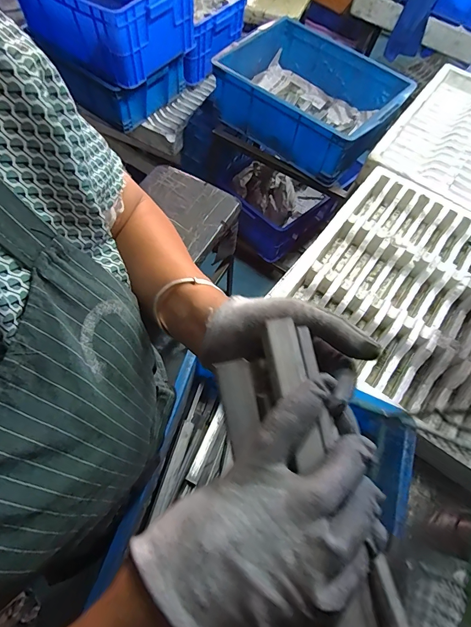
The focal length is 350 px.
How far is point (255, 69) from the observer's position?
1.178m

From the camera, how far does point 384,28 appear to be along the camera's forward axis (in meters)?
1.459

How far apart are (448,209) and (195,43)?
100.0 cm

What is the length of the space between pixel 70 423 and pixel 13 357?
0.197 ft

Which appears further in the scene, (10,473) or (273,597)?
(10,473)

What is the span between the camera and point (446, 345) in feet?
2.231

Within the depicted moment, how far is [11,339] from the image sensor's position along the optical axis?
0.194 m

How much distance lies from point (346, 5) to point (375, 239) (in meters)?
1.340

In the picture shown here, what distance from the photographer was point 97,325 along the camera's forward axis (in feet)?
0.822

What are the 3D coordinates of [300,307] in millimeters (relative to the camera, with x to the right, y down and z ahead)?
(43, -4, 241)

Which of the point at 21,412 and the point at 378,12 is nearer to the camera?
the point at 21,412

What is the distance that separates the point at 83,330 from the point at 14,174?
0.105 meters

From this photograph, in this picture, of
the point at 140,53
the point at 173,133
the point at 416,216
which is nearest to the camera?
the point at 416,216

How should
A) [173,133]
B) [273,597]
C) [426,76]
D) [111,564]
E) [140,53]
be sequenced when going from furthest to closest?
1. [426,76]
2. [173,133]
3. [140,53]
4. [111,564]
5. [273,597]

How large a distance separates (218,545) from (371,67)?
129.3 centimetres

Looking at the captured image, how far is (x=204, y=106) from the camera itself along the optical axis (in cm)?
123.0

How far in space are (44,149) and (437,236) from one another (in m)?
0.892

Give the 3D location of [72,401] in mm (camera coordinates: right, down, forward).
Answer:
(-109, 59, 227)

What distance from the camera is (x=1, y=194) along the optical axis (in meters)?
0.194

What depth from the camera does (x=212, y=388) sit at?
646mm

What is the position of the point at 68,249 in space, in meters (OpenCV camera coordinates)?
(-0.111, -0.042, 0.228)

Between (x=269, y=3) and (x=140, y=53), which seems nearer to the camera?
(x=140, y=53)

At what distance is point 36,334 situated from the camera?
0.207 meters
